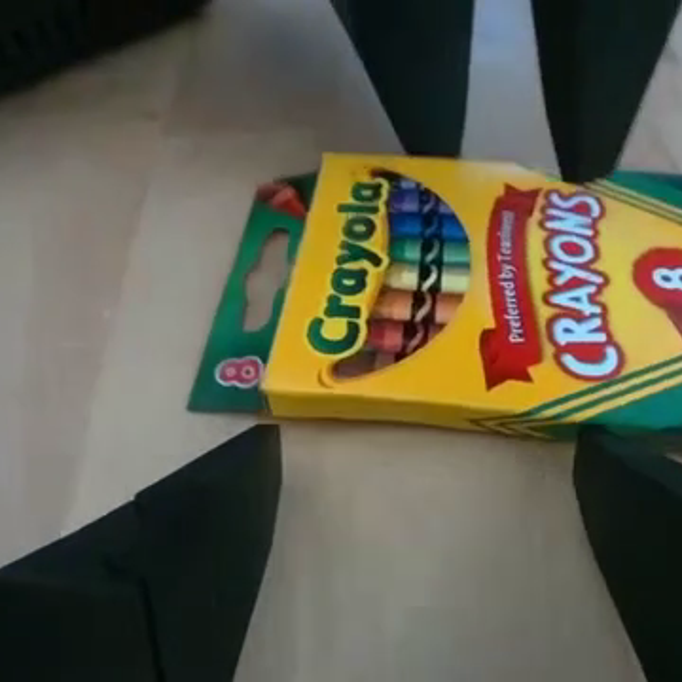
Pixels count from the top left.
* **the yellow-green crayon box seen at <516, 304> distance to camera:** 4.9 inches
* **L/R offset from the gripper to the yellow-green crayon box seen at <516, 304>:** 0.8 inches to the right
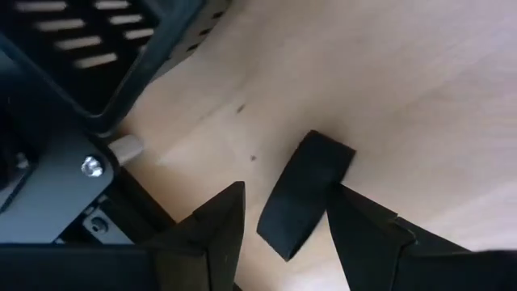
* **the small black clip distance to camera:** 4.5 inches
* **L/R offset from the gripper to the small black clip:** 0.3 inches to the right
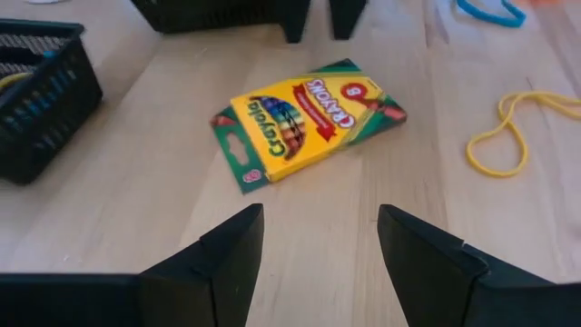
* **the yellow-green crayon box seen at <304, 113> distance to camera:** 7.6 inches
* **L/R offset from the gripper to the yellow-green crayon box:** 0.1 inches to the left
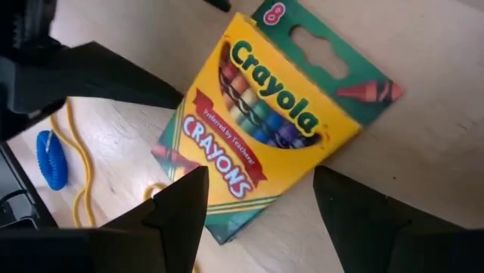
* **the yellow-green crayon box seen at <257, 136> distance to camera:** 4.4 inches
